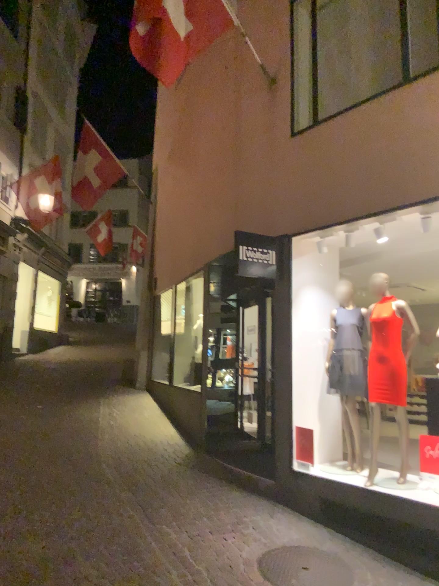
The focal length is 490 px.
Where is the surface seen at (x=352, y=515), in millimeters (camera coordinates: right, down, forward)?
(1151, 1967, 4188)

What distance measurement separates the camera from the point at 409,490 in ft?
12.9

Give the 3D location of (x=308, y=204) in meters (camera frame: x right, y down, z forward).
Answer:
(0.93, -0.85, 4.99)

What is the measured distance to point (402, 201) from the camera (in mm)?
4160

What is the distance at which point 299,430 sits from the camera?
4.86 metres

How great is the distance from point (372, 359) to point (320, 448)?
1.15 meters

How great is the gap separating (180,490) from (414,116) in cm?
409

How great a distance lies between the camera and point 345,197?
463cm

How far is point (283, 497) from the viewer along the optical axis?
4.80m

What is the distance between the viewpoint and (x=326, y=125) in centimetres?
489

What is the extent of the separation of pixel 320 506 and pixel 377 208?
9.00 feet

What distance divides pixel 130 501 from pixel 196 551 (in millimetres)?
1032

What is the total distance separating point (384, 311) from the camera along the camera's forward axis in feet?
14.6

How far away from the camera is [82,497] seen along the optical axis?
14.7ft

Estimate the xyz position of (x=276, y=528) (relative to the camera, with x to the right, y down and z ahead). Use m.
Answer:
(0.50, 2.08, 4.18)

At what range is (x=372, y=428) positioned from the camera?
4375mm
